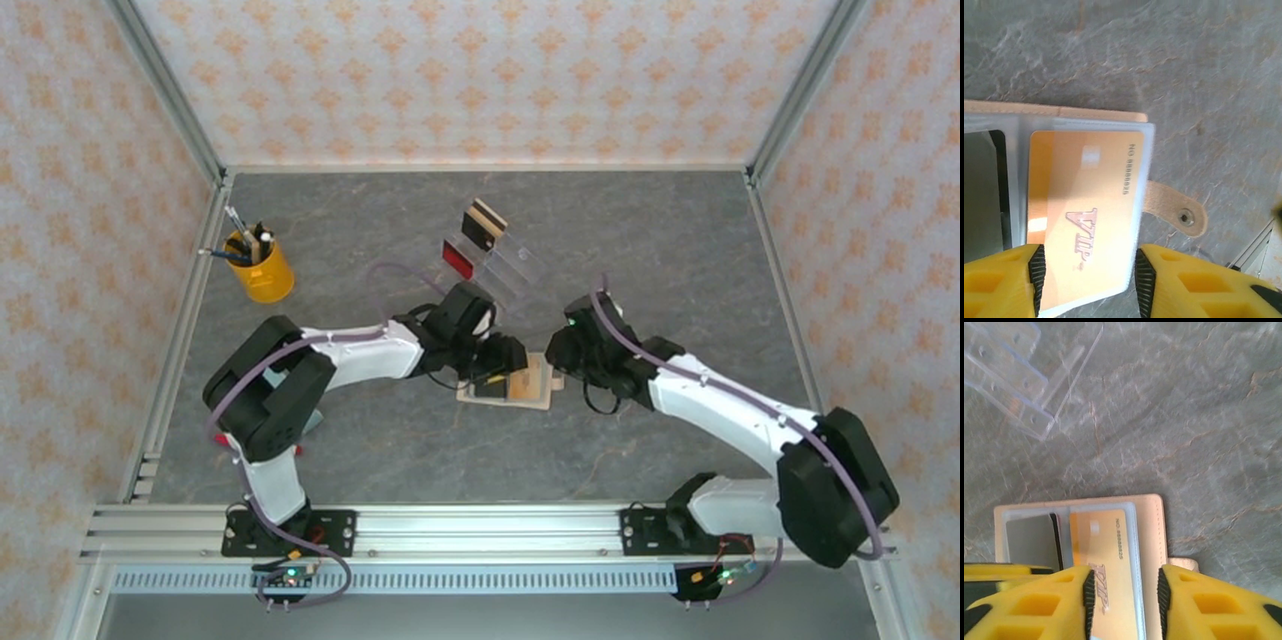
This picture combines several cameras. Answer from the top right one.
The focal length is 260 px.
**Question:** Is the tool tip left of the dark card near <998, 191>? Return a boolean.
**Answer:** false

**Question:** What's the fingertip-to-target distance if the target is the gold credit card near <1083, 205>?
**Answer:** about 2.7 centimetres

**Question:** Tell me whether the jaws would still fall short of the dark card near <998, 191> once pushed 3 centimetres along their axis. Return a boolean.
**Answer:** false

